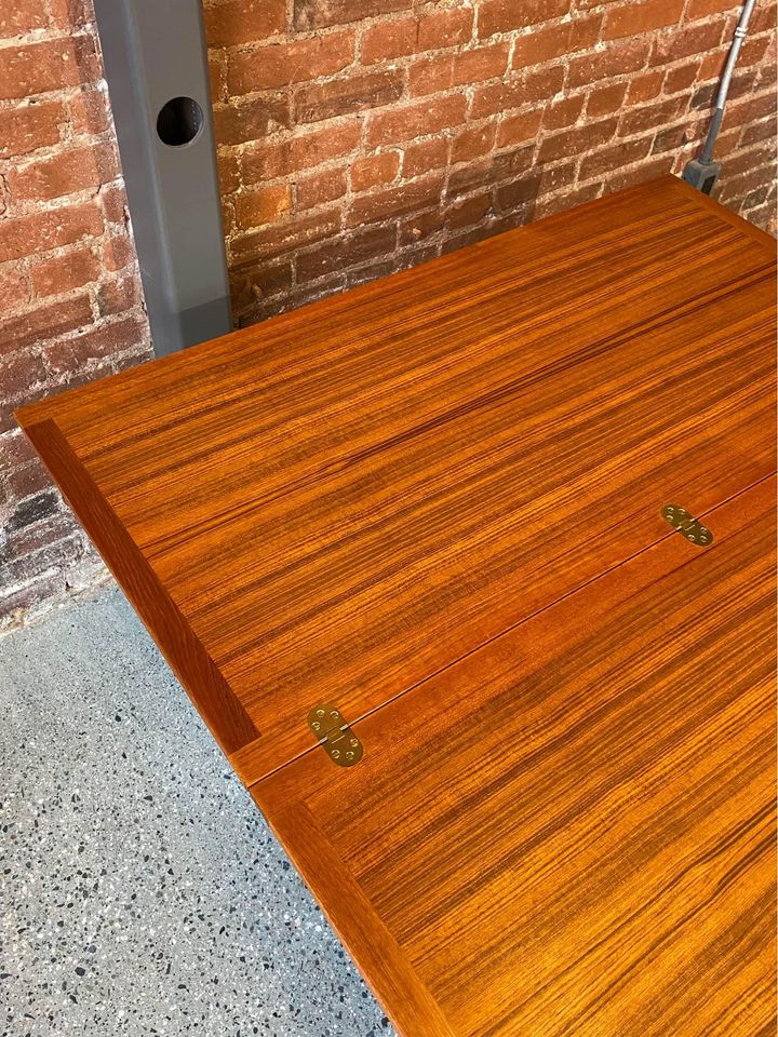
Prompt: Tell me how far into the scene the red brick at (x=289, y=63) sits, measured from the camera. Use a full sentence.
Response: The depth of the red brick at (x=289, y=63) is 2.00 m.

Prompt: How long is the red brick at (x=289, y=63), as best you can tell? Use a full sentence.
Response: At full length, the red brick at (x=289, y=63) measures close to 0.19 m.

